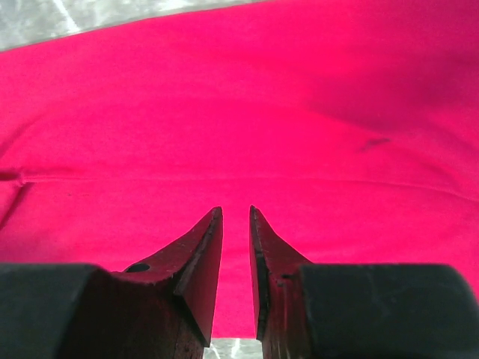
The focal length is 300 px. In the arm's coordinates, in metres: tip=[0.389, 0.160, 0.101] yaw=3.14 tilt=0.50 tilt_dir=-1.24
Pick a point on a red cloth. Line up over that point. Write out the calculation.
Red cloth: pixel (326, 114)
Going straight down, the gripper lands at: (259, 158)
Gap right in the image ≈ 0.047 m
Gap up in the image ≈ 0.035 m
Image right, in the arm's axes = (cos(yaw), sin(yaw)) = (cos(3.14), sin(3.14)) = (-1.000, 0.002)
Image up, in the arm's axes = (-sin(yaw), cos(yaw)) = (-0.002, -1.000)
Move = gap right · image right + gap up · image up = 0.047 · (-1.000, 0.002) + 0.035 · (-0.002, -1.000) = (-0.047, -0.035) m
Target = tip + move = (0.389, 0.160) + (-0.047, -0.035) = (0.342, 0.125) m
Distance to move = √((-0.047)² + (-0.035)²) = 0.059 m
Lined up before moving (within 0.02 m)? 0.059 ≥ 0.02, so no
